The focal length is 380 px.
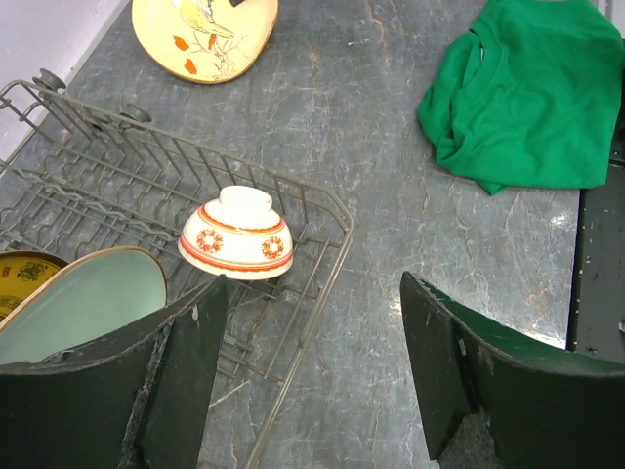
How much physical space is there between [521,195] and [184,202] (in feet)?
1.315

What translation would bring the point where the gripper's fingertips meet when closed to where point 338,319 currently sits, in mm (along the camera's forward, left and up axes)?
(251, -23, -69)

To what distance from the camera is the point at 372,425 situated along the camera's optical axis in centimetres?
36.0

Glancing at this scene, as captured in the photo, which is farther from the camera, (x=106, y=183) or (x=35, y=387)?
(x=106, y=183)

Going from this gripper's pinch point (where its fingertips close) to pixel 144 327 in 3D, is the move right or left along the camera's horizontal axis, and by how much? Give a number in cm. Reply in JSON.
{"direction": "left", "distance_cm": 4.1}

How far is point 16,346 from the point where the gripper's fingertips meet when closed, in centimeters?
22.0

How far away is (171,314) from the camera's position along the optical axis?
4.02 inches

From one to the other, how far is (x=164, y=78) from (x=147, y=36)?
0.183ft

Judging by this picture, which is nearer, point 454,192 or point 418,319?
point 418,319

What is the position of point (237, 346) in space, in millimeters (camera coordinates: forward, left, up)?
(397, 83, -114)

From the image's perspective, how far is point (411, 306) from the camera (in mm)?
132

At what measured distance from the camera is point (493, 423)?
0.237ft

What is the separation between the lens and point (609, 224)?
0.419 metres

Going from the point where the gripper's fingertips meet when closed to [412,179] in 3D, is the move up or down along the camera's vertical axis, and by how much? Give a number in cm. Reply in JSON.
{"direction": "up", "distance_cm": 8.6}

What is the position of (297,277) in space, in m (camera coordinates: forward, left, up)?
(0.421, 0.023, -0.046)

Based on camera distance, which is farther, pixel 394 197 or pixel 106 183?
pixel 106 183

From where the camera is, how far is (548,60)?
468 mm

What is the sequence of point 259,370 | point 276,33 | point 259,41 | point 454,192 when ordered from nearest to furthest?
1. point 259,370
2. point 454,192
3. point 259,41
4. point 276,33

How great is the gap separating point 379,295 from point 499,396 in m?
0.341

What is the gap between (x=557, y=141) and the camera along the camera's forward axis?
44.1 centimetres

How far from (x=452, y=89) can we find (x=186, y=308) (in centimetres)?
45.1

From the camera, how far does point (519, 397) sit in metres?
0.063

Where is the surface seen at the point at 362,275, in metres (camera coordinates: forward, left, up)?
(0.418, -0.049, -0.042)

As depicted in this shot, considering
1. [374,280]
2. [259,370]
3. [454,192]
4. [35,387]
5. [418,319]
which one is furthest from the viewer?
[454,192]

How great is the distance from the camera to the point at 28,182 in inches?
19.40

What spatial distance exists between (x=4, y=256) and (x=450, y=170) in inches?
17.75

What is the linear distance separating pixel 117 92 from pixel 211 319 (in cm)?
54.2
